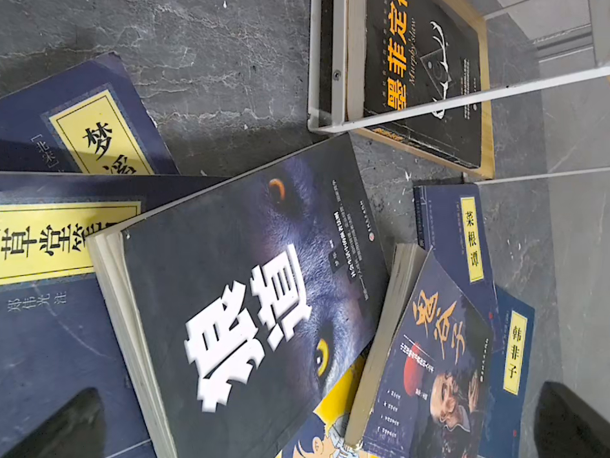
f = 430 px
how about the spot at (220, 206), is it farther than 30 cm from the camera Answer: No.
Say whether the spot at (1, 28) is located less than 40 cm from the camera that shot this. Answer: Yes.
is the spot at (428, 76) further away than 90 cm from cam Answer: No.
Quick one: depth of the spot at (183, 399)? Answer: Around 21.2 cm.
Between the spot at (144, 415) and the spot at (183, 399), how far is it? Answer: Around 2.2 cm.
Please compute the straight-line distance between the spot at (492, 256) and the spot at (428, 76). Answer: Around 30.5 cm.
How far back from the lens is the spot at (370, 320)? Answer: Around 34.7 cm.
